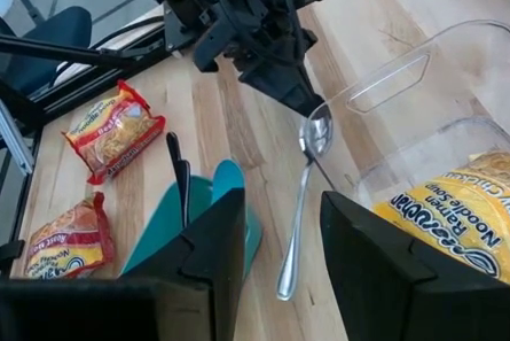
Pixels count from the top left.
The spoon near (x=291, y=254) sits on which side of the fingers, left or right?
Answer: Looks like right.
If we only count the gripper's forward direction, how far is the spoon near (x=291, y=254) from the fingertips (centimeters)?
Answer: The spoon near (x=291, y=254) is 19.8 cm ahead.
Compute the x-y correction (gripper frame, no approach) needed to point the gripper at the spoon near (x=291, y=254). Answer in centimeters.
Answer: You'd move 2.9 cm right and 16.9 cm down.
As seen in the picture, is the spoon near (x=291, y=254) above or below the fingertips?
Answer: The spoon near (x=291, y=254) appears below the fingertips in the picture.
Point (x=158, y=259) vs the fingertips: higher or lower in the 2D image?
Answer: Point (x=158, y=259) is lower in the 2D image.
